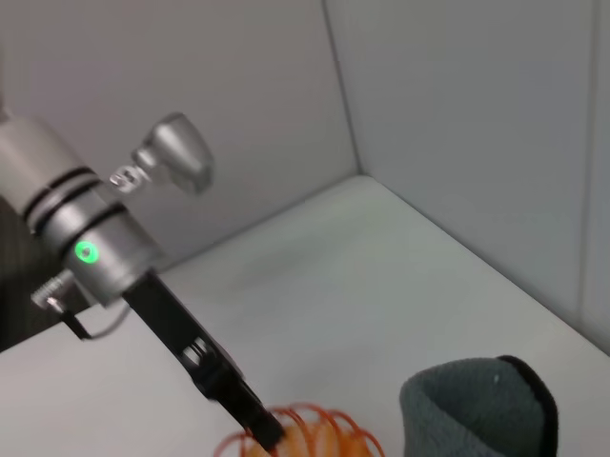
Prompt: depth of pixel [338, 263]
(A) 127 centimeters
(B) 262 centimeters
(C) 62 centimeters
(D) 30 centimeters
Response: C

Prompt: What's the range from the camera to pixel [206, 27]?
(A) 97 centimeters
(B) 256 centimeters
(C) 158 centimeters
(D) 60 centimeters
Response: D

Prompt: in the picture how much farther away pixel [31, 270] is than pixel [466, 166]
(A) 64 centimeters
(B) 189 centimeters
(C) 110 centimeters
Response: C

